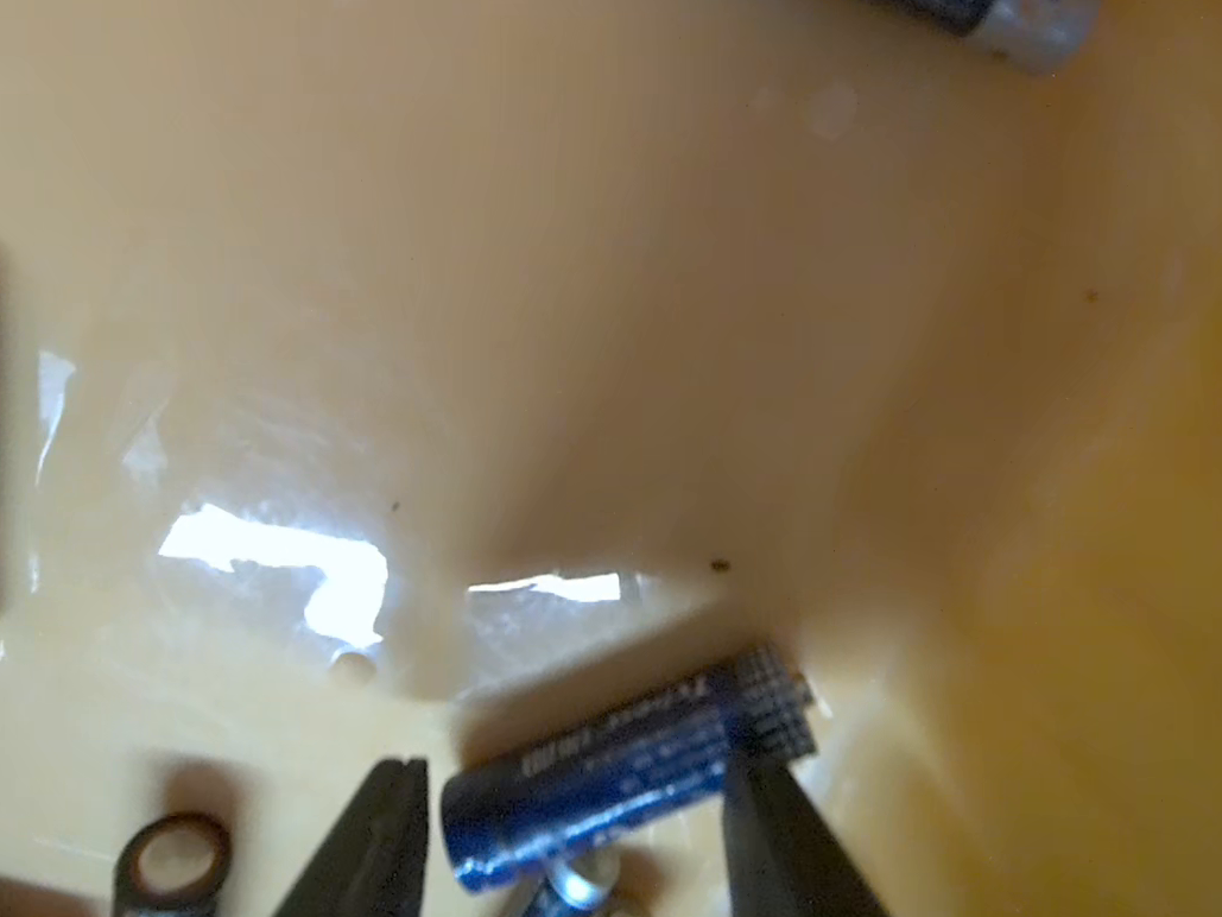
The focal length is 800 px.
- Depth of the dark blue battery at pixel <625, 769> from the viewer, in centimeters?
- 9.8 centimeters.
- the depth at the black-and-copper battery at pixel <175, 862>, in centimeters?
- 10.5 centimeters.
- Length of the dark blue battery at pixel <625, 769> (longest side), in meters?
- 0.048 meters.
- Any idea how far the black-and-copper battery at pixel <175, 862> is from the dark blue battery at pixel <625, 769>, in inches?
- 2.4 inches.
